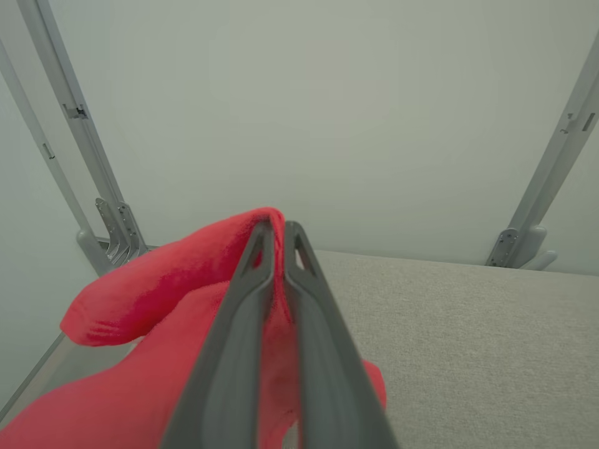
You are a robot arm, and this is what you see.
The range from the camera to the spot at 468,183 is 66.5 cm.
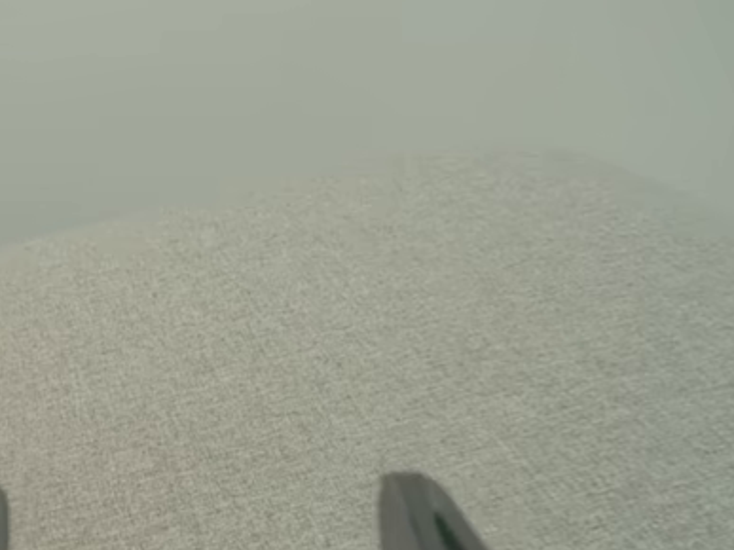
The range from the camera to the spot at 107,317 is 36.1 cm.
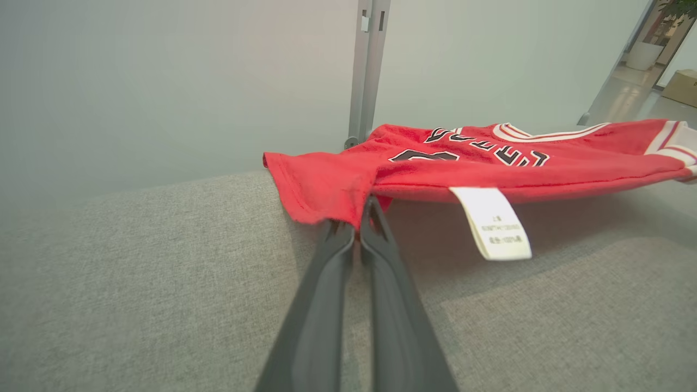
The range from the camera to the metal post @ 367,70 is 57.8 cm.
